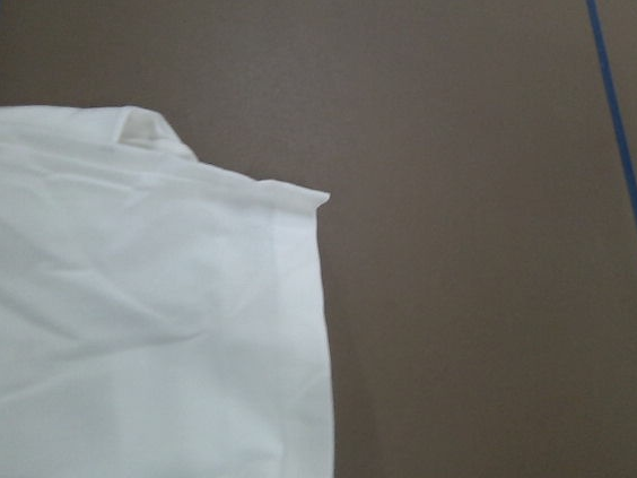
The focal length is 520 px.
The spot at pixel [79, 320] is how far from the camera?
21 centimeters

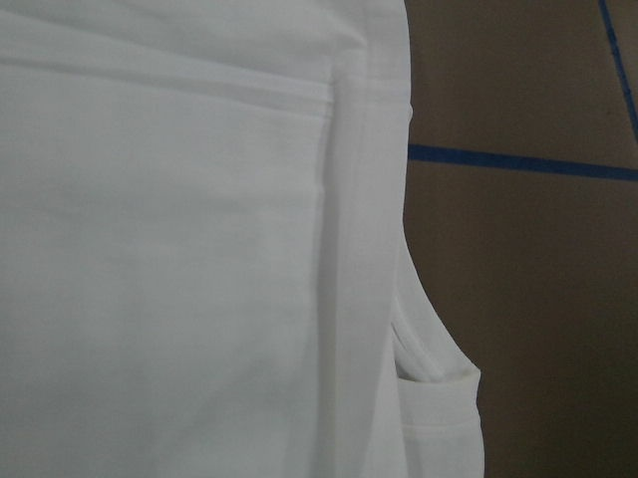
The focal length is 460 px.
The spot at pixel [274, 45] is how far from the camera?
23 centimeters

